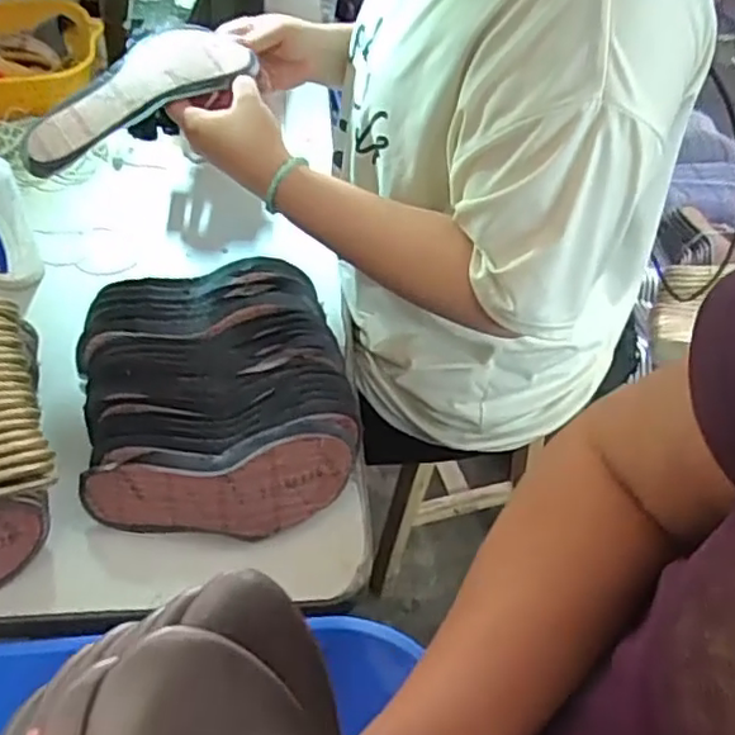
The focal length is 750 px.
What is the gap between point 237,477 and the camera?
2.037 ft

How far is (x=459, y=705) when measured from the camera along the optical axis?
1.171 ft

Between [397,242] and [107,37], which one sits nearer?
[397,242]

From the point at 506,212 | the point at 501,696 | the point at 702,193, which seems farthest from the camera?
the point at 702,193

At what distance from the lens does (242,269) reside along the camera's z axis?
29.87 inches

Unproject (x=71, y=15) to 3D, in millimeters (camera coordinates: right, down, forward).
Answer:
(-420, -499, 1037)

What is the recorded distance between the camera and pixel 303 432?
0.64 m

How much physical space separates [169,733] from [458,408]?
0.57 m

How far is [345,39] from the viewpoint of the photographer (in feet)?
2.66

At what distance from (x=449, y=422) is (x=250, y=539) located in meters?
0.26

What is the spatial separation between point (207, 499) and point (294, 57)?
46.3 centimetres

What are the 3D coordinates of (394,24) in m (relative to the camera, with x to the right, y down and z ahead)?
(0.025, -0.310, 0.665)

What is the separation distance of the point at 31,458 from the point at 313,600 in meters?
0.25

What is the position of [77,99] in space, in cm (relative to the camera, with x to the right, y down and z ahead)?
(-26.0, -24.1, 66.0)

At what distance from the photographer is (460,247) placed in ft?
2.02

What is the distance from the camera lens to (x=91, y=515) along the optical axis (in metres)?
0.64

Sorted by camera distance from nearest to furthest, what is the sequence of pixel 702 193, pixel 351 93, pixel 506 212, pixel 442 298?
1. pixel 506 212
2. pixel 442 298
3. pixel 351 93
4. pixel 702 193

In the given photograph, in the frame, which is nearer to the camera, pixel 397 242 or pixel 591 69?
pixel 591 69

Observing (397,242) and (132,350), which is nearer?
(397,242)

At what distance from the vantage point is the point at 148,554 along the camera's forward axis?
64.1 centimetres

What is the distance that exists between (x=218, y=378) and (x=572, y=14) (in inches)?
16.01

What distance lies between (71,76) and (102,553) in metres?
0.63

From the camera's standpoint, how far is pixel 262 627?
298 millimetres
